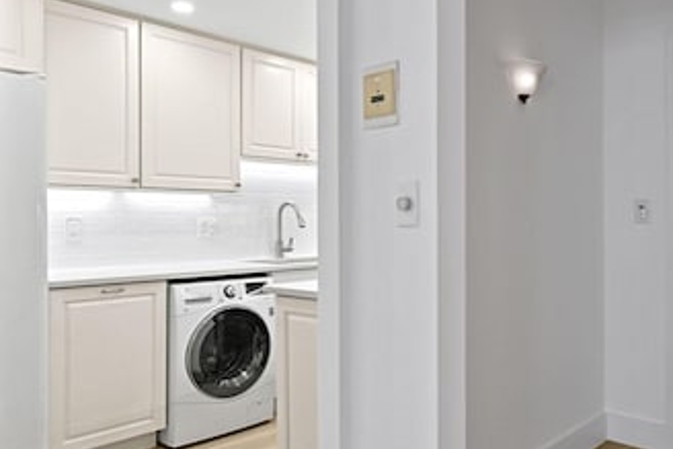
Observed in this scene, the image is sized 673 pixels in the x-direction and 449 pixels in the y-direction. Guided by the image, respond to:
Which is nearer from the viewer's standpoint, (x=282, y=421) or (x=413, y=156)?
(x=413, y=156)

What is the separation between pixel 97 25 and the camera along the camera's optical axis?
11.4ft

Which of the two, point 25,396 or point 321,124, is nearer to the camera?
point 321,124

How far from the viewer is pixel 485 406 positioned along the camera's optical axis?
2.28 metres

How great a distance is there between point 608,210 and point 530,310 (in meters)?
0.92

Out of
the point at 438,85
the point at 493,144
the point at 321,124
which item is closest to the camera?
the point at 438,85

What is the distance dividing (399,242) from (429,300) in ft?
0.65

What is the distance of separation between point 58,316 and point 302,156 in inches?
81.0

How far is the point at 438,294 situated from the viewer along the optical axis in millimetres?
1555

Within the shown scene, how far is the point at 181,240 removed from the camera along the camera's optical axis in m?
4.21

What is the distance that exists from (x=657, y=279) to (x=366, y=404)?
189cm

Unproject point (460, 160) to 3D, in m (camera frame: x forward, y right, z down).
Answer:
(1.62, 0.36, -0.18)

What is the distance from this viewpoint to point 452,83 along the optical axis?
5.22 feet

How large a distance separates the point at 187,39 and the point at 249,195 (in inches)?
47.7

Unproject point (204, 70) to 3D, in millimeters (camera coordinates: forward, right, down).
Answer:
(3913, -818, -990)

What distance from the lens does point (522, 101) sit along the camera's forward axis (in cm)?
245

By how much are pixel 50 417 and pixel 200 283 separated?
94cm

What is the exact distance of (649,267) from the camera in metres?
2.81

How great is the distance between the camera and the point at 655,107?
278cm

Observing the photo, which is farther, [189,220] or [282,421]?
[189,220]

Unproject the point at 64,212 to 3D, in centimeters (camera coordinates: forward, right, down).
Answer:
(373, -157, -7)

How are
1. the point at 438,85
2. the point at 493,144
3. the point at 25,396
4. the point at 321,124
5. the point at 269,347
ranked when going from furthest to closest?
the point at 269,347 > the point at 25,396 > the point at 493,144 > the point at 321,124 > the point at 438,85

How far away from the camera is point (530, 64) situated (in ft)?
7.87
